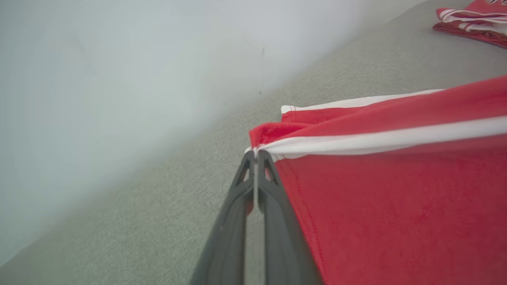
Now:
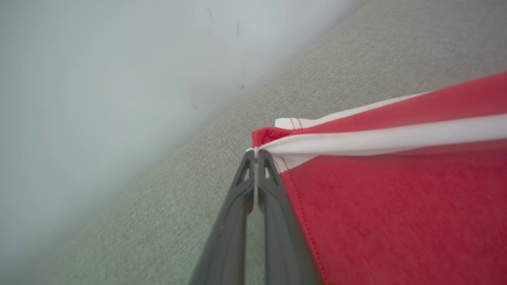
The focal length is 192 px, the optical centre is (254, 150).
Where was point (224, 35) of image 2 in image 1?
[250, 55]
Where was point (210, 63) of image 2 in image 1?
[238, 74]
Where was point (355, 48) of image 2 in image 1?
[339, 68]
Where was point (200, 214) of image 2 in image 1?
[233, 158]
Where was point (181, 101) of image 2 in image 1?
[215, 100]
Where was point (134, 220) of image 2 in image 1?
[191, 162]
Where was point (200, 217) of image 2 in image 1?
[233, 159]
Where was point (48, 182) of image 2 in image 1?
[118, 148]
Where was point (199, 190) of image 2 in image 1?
[232, 146]
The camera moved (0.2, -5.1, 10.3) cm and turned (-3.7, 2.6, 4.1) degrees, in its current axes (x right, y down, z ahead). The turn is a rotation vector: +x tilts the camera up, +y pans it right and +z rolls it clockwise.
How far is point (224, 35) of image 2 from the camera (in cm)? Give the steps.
Match in image 1: (250, 55)
Lens distortion: small
With the camera's turn undone = (250, 55) rotated by (3.7, -2.6, -4.1) degrees = (233, 40)
Disparity in x = 233 - 224 = 9 px, too small to triangulate
Depth: about 28.8 cm
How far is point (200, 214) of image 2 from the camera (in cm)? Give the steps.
Match in image 1: (233, 158)
Lens distortion: small
With the camera's turn undone = (233, 158) rotated by (3.7, -2.6, -4.1) degrees = (224, 147)
Disparity in y = 147 - 214 = -67 px
Pixels from centre = 147 - 150 = -3 px
Depth = (focal length * move down - pixels from centre * move ahead) / disparity = (192 * (-5.1) - (-3) * 10.3) / (-67) = (-979.2 - (-30.9)) / (-67) = -948.3 / (-67) = 14.2 cm
